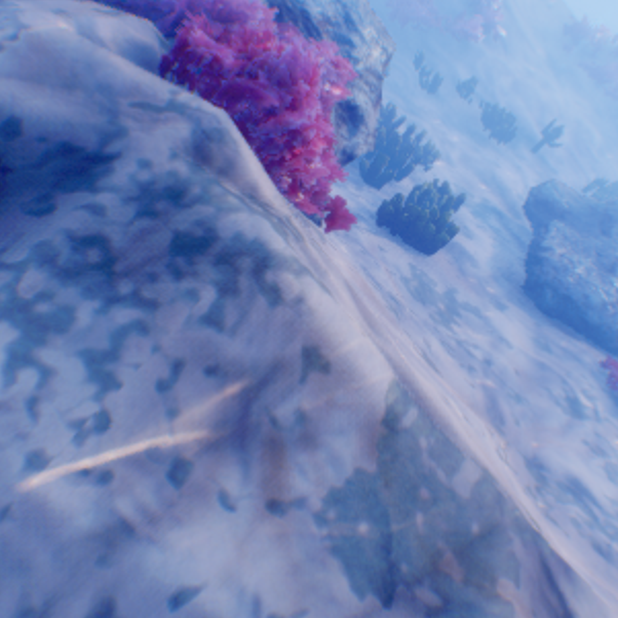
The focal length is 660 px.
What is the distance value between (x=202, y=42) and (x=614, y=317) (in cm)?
849

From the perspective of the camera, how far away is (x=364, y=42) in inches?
314

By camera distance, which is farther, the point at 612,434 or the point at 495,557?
the point at 612,434

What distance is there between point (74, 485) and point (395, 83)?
54.1 ft

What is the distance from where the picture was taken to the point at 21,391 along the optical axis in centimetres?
300

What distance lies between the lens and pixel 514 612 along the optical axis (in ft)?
10.4

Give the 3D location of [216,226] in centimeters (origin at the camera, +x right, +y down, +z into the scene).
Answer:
(-44, -43, 339)

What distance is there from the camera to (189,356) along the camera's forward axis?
319 cm

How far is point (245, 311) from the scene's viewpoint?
333 cm

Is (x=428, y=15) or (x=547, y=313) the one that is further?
(x=428, y=15)

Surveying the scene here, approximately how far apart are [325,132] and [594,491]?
198 inches

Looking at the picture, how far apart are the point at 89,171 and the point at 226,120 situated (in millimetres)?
911

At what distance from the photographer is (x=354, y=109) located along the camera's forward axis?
8.05 m

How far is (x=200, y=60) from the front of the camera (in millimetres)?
4394

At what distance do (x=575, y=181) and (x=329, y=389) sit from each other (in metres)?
16.7

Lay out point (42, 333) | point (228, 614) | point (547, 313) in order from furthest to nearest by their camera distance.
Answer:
point (547, 313) → point (42, 333) → point (228, 614)

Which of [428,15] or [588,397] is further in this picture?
[428,15]

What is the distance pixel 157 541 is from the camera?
2.89m

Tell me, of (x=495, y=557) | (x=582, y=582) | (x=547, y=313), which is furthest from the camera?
(x=547, y=313)

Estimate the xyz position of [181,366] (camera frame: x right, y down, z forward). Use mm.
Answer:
(-557, 243, 3170)

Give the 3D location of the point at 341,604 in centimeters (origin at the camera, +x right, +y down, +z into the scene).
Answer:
(17, 125, 298)

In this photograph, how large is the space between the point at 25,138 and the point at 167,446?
178cm

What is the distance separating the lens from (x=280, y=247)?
11.3ft
